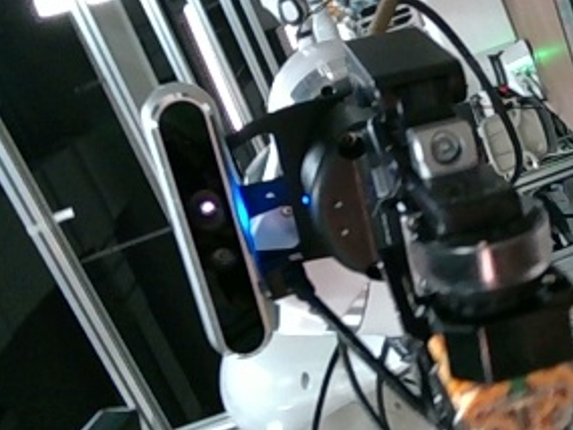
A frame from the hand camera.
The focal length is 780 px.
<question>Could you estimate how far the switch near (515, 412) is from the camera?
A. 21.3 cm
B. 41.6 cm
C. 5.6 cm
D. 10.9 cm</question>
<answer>A.</answer>
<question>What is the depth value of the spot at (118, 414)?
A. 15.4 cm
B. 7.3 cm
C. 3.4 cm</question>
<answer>A.</answer>
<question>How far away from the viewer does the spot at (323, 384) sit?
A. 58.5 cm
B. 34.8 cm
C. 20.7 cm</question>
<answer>A.</answer>
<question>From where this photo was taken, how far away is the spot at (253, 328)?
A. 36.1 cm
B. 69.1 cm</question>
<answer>A.</answer>
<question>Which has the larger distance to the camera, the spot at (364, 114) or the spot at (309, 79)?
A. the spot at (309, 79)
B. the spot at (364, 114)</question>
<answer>A.</answer>
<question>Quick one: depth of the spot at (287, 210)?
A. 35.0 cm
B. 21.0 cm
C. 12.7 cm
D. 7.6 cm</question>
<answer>A.</answer>
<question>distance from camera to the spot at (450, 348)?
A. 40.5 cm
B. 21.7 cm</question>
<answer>B.</answer>
